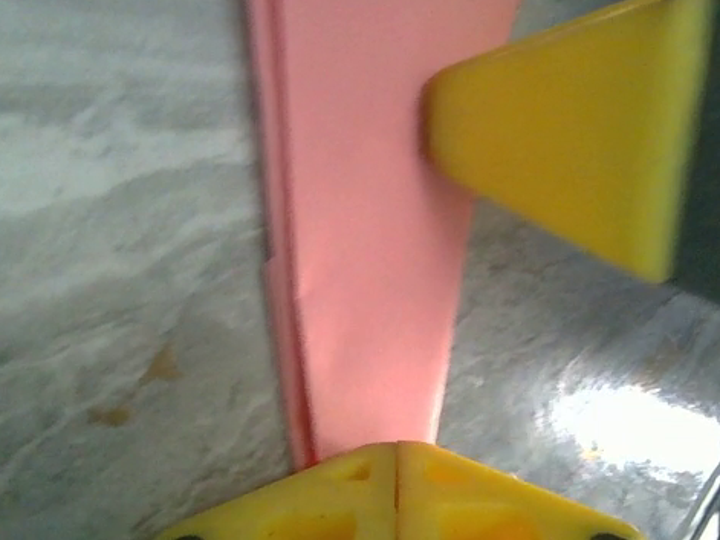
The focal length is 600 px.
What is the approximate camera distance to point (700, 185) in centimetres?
6.9

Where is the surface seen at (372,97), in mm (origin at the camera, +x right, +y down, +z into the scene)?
(2, -25, 87)

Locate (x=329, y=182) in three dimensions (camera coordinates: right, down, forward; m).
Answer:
(-0.004, -0.012, 0.085)

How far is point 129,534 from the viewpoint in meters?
0.07

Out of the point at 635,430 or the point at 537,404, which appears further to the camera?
the point at 635,430

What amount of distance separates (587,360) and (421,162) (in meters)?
0.08

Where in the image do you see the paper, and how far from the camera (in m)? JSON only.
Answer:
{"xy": [378, 158], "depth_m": 0.090}

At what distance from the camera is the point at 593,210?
7.5 cm

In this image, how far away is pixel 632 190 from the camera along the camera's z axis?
2.81 inches

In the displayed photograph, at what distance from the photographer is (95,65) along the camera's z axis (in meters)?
0.06

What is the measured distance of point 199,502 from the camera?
8.1 centimetres

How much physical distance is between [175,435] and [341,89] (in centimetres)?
5.1

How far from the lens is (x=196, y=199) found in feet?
0.24

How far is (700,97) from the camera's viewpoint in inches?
2.59

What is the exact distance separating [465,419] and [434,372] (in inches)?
0.64

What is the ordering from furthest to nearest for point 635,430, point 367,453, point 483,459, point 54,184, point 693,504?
point 693,504 → point 635,430 → point 483,459 → point 367,453 → point 54,184

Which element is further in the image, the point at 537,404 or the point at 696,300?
the point at 696,300

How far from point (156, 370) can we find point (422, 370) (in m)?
0.05
